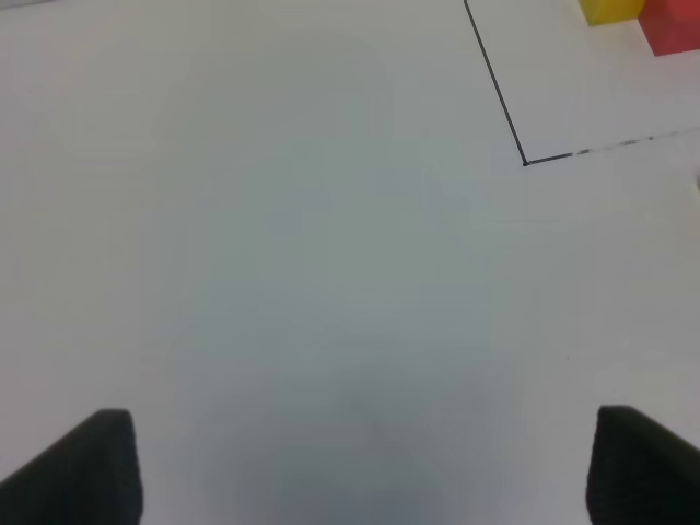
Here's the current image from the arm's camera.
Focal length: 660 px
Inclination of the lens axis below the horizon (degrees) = 65
